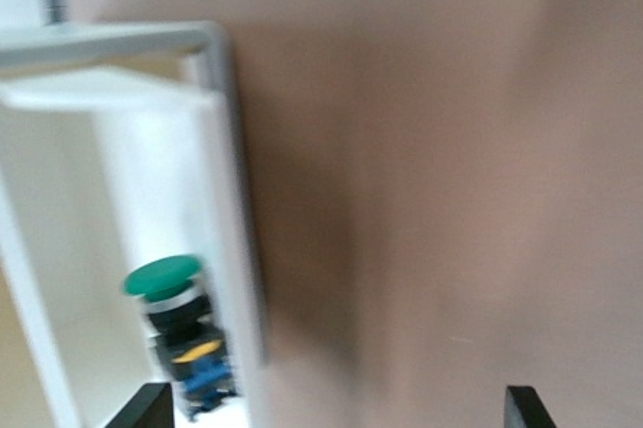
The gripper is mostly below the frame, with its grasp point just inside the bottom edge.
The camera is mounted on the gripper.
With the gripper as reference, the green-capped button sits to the left.
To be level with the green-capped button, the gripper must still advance 22.5 cm.
